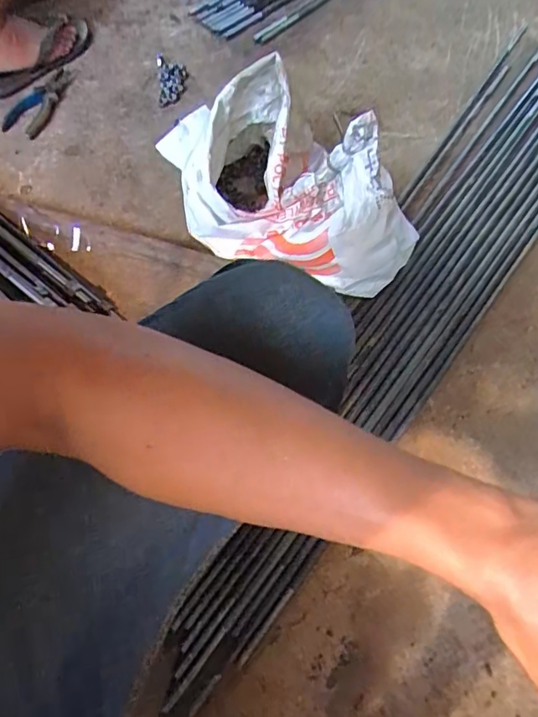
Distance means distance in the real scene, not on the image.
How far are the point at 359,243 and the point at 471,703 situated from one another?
55.3cm

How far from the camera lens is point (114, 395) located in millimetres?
240

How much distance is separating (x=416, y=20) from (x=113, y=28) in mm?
586

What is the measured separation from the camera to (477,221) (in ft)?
2.823

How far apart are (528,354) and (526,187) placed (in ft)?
1.041

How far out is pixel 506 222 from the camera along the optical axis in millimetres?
860

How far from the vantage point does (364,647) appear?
1.982ft

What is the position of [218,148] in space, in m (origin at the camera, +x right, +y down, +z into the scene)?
(-0.069, -0.284, 0.706)

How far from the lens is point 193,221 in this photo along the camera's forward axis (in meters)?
0.801

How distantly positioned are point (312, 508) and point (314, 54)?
102.0 centimetres

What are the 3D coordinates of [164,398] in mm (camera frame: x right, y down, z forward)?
(-49, 19, 245)

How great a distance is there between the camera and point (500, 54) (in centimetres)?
103.2

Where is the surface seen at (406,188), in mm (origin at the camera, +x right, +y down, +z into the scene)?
(232, -286, 880)

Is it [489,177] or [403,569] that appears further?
[489,177]

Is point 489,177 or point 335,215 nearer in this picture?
point 335,215

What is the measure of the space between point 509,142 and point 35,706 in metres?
1.016

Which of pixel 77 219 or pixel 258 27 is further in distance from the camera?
pixel 258 27

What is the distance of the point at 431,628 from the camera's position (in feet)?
2.006

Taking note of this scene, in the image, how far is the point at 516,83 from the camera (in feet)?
3.249

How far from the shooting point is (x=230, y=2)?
102.0 centimetres

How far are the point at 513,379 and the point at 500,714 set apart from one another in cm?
41.1

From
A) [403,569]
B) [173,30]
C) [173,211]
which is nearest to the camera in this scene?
[403,569]

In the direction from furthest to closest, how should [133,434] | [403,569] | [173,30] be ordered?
[173,30] > [403,569] > [133,434]
